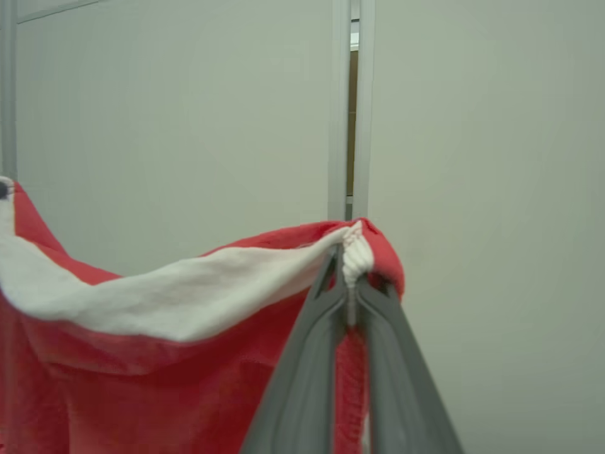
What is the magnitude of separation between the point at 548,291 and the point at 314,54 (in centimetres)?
63.7

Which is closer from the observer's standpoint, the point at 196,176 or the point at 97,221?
the point at 196,176

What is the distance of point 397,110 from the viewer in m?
0.579

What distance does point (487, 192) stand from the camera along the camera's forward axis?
1.747ft

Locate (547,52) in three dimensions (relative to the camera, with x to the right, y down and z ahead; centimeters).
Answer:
(42.2, -30.4, 47.9)

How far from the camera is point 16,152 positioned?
959 mm

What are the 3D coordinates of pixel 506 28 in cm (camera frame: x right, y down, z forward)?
(35.9, -35.4, 50.0)

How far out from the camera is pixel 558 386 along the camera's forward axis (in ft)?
1.661

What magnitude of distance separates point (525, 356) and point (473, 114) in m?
0.458

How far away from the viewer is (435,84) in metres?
0.551

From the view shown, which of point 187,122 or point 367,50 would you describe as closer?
point 367,50

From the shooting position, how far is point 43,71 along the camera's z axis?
899 mm

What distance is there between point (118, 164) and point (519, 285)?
94.2 centimetres

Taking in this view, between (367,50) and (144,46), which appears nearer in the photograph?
(367,50)

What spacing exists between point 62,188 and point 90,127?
0.626 feet

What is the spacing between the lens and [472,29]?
1.709 ft

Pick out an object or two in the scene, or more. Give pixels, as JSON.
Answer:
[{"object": "garment", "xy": [157, 353]}]

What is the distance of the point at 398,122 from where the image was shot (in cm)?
58.1
